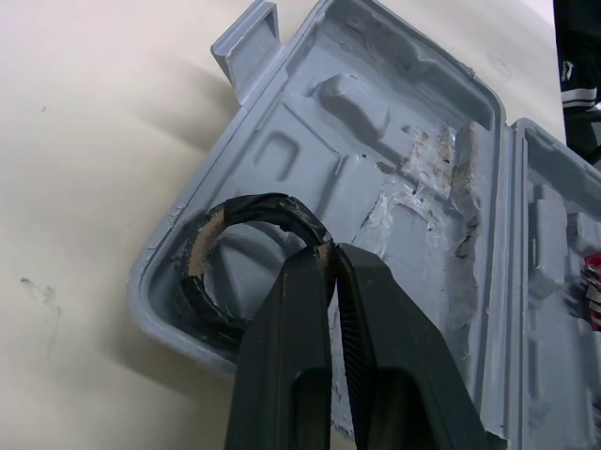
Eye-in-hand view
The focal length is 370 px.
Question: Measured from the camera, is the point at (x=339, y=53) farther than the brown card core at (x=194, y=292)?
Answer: yes

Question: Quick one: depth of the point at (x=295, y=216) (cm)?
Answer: Close to 10.2cm.

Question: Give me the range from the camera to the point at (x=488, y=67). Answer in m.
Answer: 0.263m from the camera.

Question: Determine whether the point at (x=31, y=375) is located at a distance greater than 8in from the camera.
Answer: no

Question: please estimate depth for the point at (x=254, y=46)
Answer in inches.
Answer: I'd say 5.1in.

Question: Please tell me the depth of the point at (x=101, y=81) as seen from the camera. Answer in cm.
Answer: The depth is 14.0cm.

